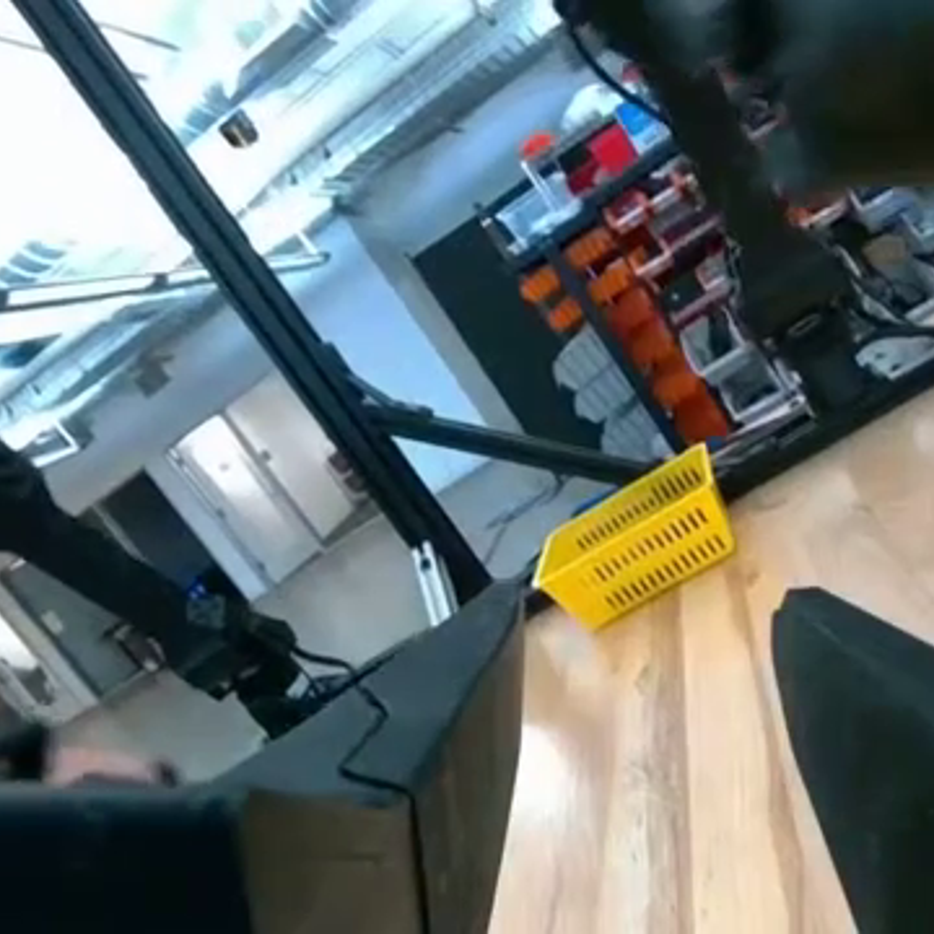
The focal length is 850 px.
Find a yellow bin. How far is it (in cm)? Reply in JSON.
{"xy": [649, 535], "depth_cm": 60.4}
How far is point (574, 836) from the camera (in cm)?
41.9
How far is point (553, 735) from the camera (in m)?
0.52
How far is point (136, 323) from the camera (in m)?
4.33
